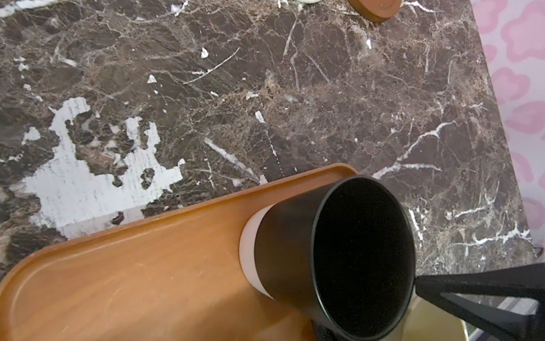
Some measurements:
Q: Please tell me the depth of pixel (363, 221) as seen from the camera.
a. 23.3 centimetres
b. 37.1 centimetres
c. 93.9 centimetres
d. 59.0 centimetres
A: a
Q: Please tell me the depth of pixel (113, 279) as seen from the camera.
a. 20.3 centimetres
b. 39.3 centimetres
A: a
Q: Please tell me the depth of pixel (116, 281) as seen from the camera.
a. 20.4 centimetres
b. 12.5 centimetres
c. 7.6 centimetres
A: a
